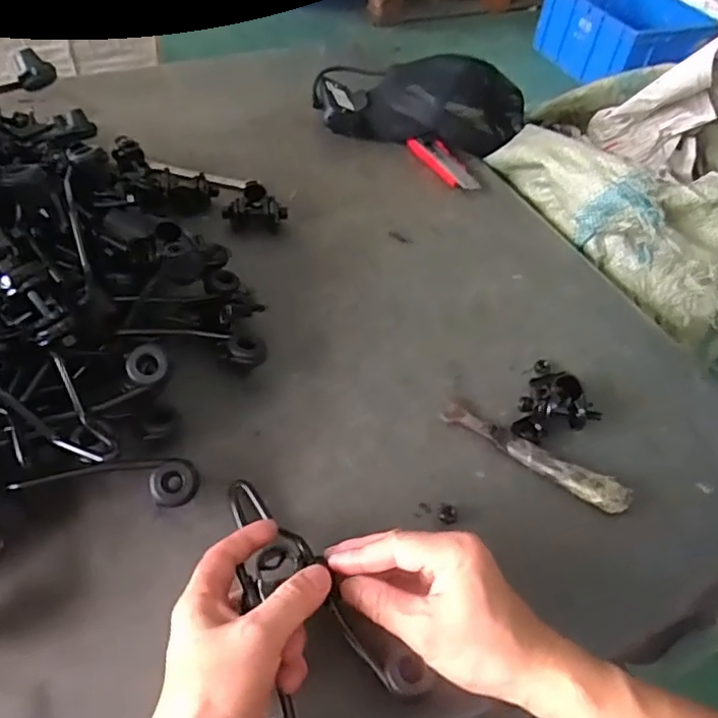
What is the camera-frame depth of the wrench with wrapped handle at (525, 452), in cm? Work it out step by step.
Edges: (446, 408), (629, 505)
True size across the line of sight ~ 17.1 cm
Size in the image = sqrt((629 - 446)**2 + (505 - 408)**2) = 207 px
Focal length ~ 610 px
Distance from the camera = focal length * true size / size in the image = 610 * 17.1 / 207 = 50.4 cm
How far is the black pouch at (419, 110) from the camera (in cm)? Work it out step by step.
Edges: (314, 82), (524, 114)
True size across the line of sight ~ 28.3 cm
Size in the image = sqrt((524 - 314)**2 + (114 - 82)**2) = 212 px
Distance from the camera = focal length * true size / size in the image = 610 * 28.3 / 212 = 81.4 cm
